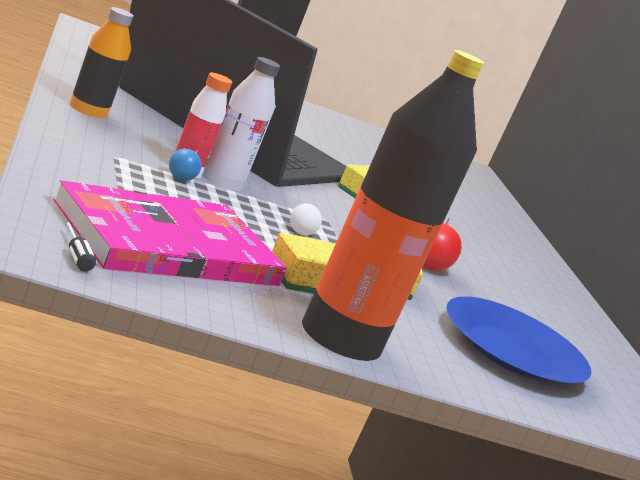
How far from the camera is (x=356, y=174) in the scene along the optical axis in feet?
5.269

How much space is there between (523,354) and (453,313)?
9.4 centimetres

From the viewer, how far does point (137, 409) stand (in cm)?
222.4

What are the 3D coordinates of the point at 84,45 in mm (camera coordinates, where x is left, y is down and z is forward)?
(371, -307, 1786)

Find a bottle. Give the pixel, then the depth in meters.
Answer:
(103,66), 1.456 meters

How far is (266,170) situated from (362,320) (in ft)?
1.519

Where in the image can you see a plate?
[518,341]

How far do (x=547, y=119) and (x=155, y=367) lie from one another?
989 mm

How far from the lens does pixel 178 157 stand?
1.369 m

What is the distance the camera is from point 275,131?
1.489 metres

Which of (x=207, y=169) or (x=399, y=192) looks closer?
(x=399, y=192)

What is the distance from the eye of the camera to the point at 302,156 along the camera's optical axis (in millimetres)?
1655

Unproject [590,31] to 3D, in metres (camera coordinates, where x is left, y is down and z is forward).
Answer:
(-0.455, -0.350, 1.903)

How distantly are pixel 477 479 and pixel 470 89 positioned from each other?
0.907m

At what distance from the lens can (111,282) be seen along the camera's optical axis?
106.3 centimetres

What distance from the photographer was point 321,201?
60.52 inches

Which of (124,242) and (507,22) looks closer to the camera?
(124,242)

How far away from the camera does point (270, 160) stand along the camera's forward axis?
4.949ft
